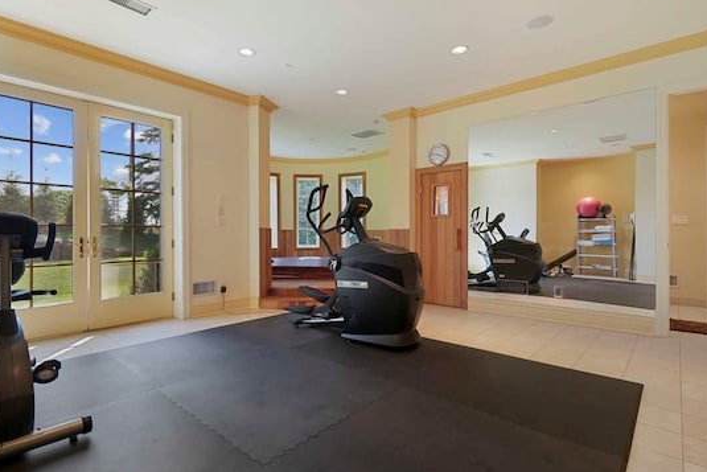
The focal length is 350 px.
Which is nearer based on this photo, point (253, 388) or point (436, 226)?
point (253, 388)

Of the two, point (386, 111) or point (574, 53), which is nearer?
point (574, 53)

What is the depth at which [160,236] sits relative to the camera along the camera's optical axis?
4.57 metres

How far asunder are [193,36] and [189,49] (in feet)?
1.02

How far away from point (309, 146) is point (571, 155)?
16.8 feet

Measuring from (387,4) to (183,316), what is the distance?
13.9 ft

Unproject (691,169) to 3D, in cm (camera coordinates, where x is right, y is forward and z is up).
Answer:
(516, 580, 101)

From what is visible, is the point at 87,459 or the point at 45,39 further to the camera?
the point at 45,39

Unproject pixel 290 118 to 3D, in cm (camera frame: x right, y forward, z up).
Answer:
(-115, 623, 209)

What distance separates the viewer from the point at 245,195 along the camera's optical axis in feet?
17.4

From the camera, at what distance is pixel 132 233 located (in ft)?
14.0

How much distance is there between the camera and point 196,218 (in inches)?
185

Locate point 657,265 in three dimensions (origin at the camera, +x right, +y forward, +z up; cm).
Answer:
(340, 422, -33)

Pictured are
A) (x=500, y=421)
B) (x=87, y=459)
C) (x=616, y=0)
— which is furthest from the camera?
(x=616, y=0)

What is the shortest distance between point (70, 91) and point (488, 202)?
5.67 metres

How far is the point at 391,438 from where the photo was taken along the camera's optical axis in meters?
1.90

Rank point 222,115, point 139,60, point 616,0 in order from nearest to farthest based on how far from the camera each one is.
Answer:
point 616,0
point 139,60
point 222,115

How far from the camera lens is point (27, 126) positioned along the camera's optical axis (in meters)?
3.48

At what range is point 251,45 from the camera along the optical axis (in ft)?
12.5

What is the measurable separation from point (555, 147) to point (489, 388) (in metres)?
4.06

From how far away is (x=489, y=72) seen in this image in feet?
15.2

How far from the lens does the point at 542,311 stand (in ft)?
16.1

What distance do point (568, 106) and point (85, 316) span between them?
252 inches
